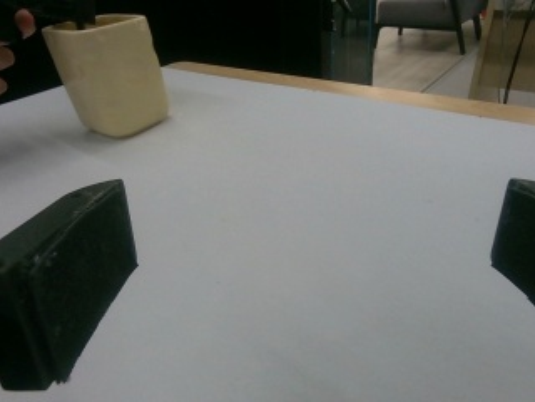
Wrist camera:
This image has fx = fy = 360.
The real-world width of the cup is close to 4.0in.
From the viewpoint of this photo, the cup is 13.6in away.
